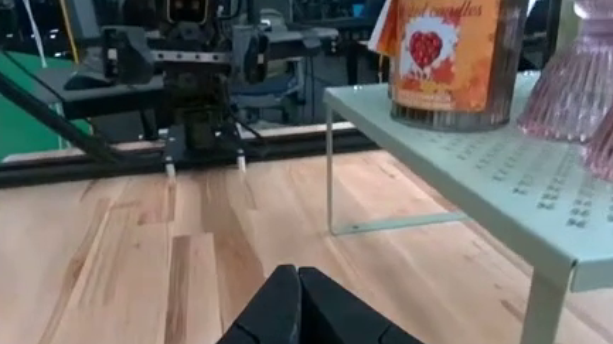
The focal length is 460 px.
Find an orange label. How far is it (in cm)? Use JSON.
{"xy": [445, 20], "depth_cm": 25.5}
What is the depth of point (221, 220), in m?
0.532
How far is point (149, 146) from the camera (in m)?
0.763
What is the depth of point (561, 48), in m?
0.264
